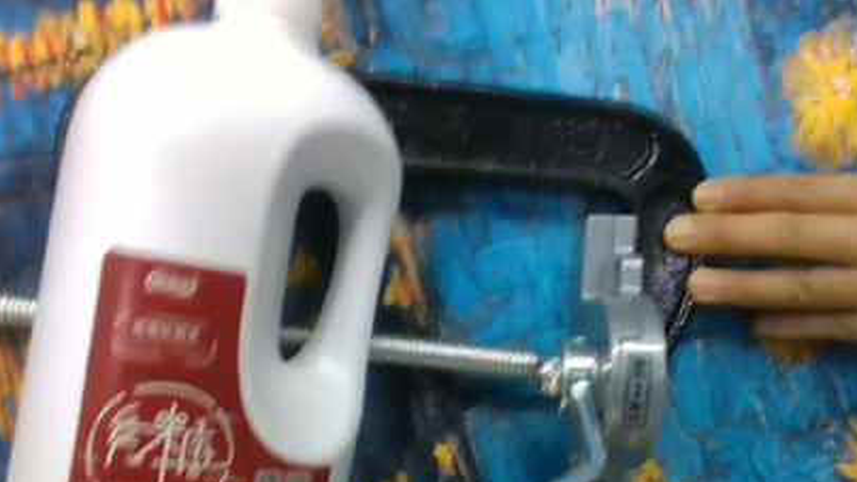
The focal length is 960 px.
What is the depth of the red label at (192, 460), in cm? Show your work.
Actual span: about 8.9 cm
Edge pixels: (77, 442), (327, 481)
Apparent span = sqrt((327 - 77)^2 + (481 - 442)^2) = 253 px
Distance = focal length * actual span / apparent span = 960 * 8.9 / 253 = 33.8 cm
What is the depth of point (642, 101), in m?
0.454
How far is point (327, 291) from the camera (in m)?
0.441
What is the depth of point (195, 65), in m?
0.330
